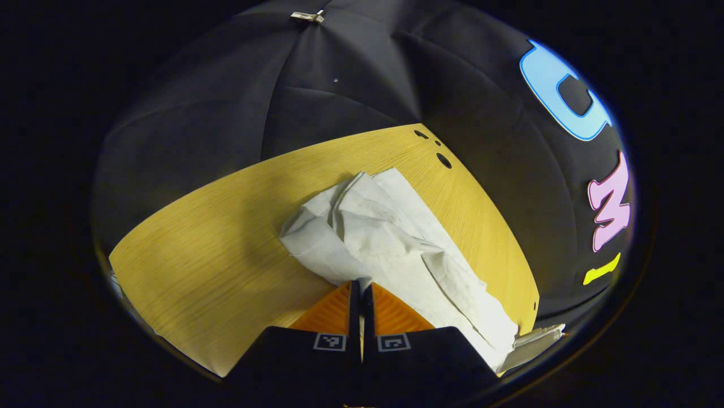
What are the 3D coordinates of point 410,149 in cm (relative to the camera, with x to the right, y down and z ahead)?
(10.6, -13.8, 36.2)

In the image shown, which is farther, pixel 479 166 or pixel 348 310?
pixel 479 166

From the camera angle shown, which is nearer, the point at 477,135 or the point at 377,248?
the point at 377,248

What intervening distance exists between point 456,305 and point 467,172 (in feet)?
1.501

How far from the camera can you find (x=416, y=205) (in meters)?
0.245

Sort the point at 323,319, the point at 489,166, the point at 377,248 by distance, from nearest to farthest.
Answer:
1. the point at 323,319
2. the point at 377,248
3. the point at 489,166

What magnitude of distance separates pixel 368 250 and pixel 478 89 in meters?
0.503

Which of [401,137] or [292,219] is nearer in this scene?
[292,219]

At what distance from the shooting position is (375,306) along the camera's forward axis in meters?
0.094

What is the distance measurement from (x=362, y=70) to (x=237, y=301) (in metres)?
0.633

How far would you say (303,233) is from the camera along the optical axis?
13.4 cm

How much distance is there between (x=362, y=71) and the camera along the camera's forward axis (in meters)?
0.406

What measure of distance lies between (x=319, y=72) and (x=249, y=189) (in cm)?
49.1

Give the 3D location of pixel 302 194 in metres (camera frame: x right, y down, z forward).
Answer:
(-0.057, -0.014, 0.169)

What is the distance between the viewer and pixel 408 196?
247 millimetres

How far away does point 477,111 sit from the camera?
1.143 feet

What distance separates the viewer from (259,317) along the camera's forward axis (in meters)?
0.088

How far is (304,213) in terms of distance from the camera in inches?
5.79

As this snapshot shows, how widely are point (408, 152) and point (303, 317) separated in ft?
1.168

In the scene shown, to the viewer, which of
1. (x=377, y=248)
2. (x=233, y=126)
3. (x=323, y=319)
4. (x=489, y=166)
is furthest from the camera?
(x=489, y=166)

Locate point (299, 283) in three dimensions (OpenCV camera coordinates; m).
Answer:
(-0.046, 0.065, 0.119)

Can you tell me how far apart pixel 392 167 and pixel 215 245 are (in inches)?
10.18

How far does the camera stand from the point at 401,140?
370mm
